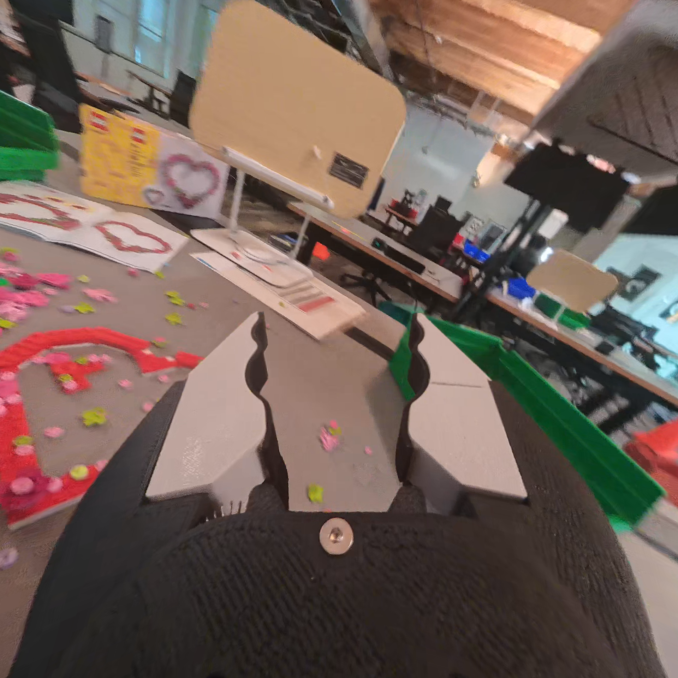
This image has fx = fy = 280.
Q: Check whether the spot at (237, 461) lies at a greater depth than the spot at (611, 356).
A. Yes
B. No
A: B. No
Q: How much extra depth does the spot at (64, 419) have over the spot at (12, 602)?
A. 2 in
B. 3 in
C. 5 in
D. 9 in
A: B. 3 in
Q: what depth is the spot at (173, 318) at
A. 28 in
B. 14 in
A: B. 14 in
